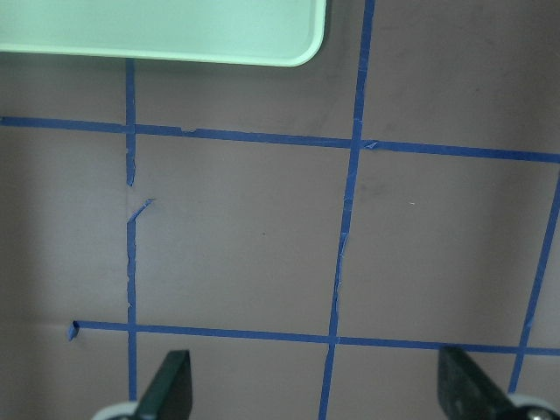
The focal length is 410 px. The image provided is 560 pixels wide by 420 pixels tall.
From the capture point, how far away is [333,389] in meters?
0.513

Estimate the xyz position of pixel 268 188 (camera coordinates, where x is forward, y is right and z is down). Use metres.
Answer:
(0.452, -0.015, -0.026)

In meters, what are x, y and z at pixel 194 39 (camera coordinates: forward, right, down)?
(0.412, -0.088, -0.175)

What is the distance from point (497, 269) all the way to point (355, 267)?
167 mm

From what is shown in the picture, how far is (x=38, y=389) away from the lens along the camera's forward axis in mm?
511

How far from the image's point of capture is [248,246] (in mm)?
467

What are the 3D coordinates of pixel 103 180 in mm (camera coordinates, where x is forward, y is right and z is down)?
(448, -196, -34)

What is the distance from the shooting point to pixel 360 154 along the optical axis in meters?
0.443

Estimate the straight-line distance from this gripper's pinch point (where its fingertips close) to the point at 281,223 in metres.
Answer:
0.304

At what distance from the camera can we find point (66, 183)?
449 mm

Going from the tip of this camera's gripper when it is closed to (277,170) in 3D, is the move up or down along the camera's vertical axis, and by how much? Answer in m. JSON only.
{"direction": "up", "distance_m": 0.103}

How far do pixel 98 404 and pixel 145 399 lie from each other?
48.9 centimetres

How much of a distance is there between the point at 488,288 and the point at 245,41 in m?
0.393

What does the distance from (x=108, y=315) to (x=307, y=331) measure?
0.241m

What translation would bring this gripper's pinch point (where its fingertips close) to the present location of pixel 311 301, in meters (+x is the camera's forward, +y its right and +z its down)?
(0.324, 0.024, 0.049)

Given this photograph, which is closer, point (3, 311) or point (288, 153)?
point (288, 153)

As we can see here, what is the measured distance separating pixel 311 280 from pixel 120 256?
0.224m

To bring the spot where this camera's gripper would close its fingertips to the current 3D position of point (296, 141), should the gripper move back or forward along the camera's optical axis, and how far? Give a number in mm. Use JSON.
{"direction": "forward", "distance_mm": 279}

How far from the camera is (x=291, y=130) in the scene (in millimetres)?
436

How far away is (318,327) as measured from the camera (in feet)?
1.615

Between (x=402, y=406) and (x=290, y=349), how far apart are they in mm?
165

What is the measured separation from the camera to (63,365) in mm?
503

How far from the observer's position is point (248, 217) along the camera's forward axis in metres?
0.459

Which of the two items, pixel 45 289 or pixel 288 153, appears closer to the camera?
pixel 288 153

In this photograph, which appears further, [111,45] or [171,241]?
[171,241]
